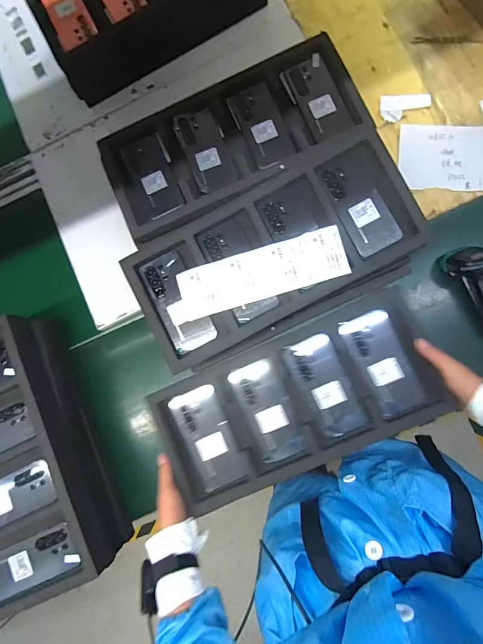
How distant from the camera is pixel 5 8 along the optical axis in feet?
2.837

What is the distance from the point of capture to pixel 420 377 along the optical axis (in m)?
0.570

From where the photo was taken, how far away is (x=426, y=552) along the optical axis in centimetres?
40.4

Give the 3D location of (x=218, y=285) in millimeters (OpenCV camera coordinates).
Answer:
(-38, -61, 579)

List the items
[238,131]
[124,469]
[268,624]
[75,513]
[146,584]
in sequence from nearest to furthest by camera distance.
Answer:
[268,624] → [146,584] → [75,513] → [238,131] → [124,469]

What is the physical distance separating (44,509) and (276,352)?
0.487 meters

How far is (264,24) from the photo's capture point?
79.1 centimetres

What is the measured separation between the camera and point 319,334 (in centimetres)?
60.6

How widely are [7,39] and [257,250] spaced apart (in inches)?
35.04

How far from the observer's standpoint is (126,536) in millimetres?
686

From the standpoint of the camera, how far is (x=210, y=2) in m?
0.749

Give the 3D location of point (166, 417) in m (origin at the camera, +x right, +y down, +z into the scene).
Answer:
(-0.132, 0.169, 0.605)

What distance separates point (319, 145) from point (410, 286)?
32.6 cm

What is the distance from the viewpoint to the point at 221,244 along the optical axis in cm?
59.0

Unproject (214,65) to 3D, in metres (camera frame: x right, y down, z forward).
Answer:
(-0.062, -0.597, 0.802)

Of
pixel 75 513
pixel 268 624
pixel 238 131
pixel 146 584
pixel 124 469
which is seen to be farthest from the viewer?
pixel 124 469

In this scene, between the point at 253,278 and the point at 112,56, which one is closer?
the point at 253,278

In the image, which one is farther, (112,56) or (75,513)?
(112,56)

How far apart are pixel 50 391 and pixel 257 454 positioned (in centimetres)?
40.4

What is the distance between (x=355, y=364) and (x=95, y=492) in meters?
0.538

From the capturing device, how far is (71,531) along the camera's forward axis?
1.910ft

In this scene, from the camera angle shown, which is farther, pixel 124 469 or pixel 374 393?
pixel 124 469

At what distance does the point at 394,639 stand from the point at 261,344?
414 millimetres
